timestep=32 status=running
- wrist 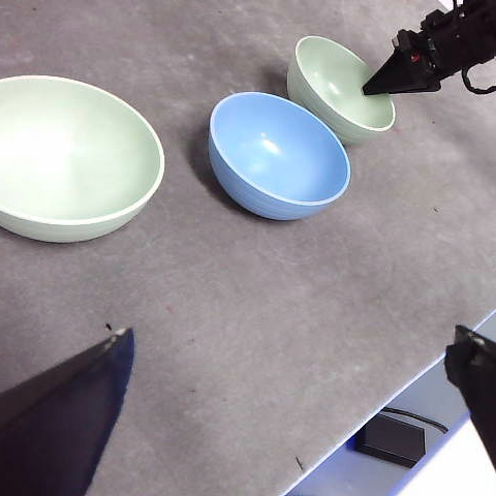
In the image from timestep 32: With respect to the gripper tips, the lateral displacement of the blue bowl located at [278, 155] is 0.016 m left.
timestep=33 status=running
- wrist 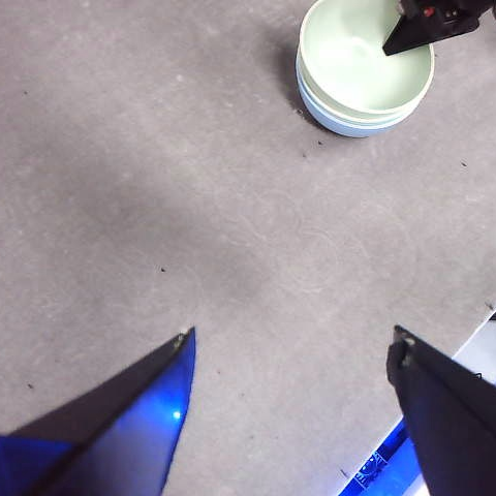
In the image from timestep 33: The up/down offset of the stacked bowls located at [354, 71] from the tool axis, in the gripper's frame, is 0.073 m up.
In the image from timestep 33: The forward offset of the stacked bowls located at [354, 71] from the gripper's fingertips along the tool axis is 0.433 m.
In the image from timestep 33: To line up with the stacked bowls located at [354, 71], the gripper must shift right.
